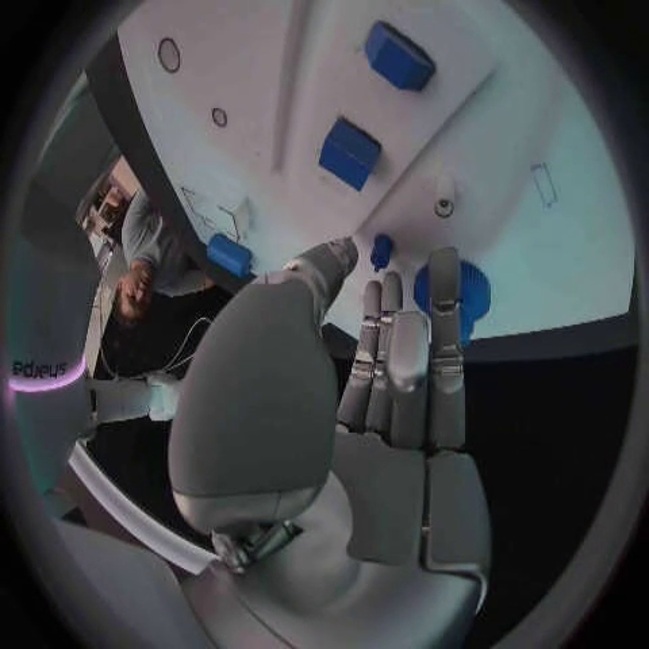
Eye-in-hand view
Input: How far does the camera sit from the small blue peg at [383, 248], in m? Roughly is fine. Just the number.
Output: 0.11
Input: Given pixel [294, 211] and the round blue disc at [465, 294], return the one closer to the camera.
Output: round blue disc at [465, 294]
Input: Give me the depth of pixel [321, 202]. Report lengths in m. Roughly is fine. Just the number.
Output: 0.11
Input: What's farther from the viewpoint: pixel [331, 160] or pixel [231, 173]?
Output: pixel [231, 173]
